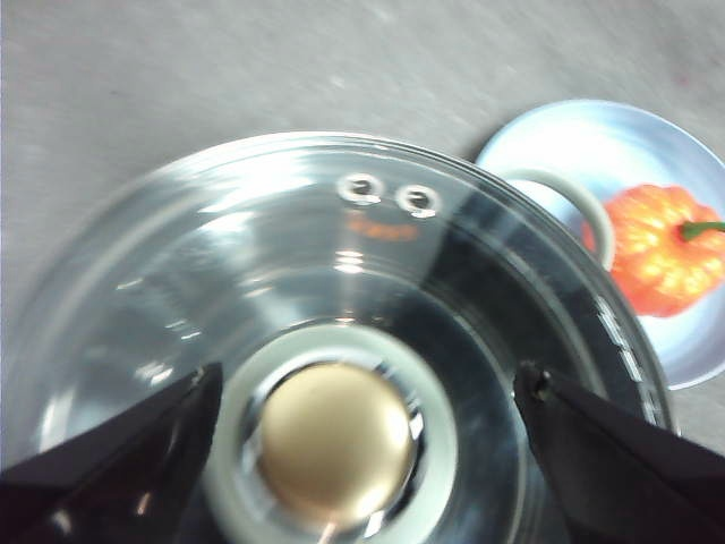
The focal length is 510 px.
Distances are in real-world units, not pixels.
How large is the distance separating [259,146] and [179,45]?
0.248m

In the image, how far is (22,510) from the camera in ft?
0.220

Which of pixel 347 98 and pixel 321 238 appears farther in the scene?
pixel 347 98

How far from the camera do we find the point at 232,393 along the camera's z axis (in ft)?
0.483

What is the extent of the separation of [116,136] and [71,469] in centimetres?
33.3

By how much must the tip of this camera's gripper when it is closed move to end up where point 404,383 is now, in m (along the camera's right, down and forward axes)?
(0.010, 0.006, 0.019)

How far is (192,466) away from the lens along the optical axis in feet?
0.373

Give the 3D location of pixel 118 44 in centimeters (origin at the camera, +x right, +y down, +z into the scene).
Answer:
(-18.9, -17.1, 38.7)

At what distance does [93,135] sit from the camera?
14.17 inches

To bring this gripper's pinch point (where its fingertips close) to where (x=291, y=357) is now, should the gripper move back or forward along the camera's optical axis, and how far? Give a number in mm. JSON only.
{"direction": "forward", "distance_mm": 19}

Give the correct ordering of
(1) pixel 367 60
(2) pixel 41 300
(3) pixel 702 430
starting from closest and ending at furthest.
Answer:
1. (2) pixel 41 300
2. (3) pixel 702 430
3. (1) pixel 367 60

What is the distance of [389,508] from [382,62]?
0.349m

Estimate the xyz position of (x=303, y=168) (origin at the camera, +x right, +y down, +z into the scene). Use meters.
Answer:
(-0.027, -0.042, 0.206)

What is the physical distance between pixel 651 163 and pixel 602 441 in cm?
34.1

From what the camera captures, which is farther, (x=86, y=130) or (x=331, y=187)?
(x=86, y=130)

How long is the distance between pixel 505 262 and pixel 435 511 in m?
0.108

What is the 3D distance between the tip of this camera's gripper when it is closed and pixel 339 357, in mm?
22

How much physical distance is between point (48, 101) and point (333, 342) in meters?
0.335

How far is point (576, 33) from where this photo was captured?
417 millimetres

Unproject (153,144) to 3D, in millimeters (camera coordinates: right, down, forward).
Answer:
(-151, -89, 360)

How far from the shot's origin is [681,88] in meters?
0.404

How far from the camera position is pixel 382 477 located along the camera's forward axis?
0.121 meters

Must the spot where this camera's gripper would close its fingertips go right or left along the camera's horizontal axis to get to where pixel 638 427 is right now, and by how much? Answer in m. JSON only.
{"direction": "right", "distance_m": 0.048}

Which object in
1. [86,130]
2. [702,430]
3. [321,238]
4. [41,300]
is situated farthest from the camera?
[86,130]

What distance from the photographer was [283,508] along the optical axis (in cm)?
12.5

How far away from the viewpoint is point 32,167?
350 millimetres

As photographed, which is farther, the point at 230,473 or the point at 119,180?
the point at 119,180
